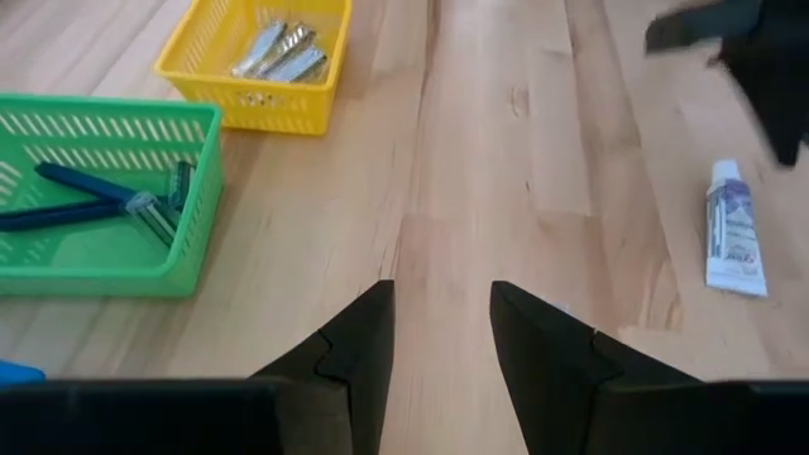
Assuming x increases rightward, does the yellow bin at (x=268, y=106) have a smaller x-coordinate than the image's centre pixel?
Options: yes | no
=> yes
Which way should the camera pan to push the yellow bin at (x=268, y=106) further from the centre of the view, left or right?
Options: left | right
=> right
